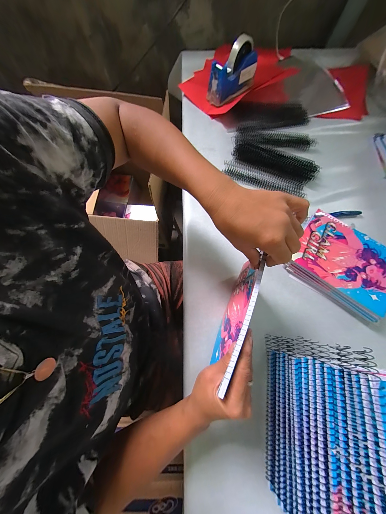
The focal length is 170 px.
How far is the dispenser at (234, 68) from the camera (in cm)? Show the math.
Edge pixels: (206, 99), (256, 52)
Actual span: about 20.1 cm
Span in the image = sqrt((256 - 206)^2 + (99 - 52)^2) = 69 px
Depth = focal length * actual span / span in the image = 170 * 20.1 / 69 = 49.5 cm
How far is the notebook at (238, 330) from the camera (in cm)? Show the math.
Edge pixels: (264, 255), (217, 395)
Actual span: about 24.8 cm
Span in the image = sqrt((264 - 217)^2 + (395 - 255)^2) = 148 px
Depth = focal length * actual span / span in the image = 170 * 24.8 / 148 = 28.5 cm
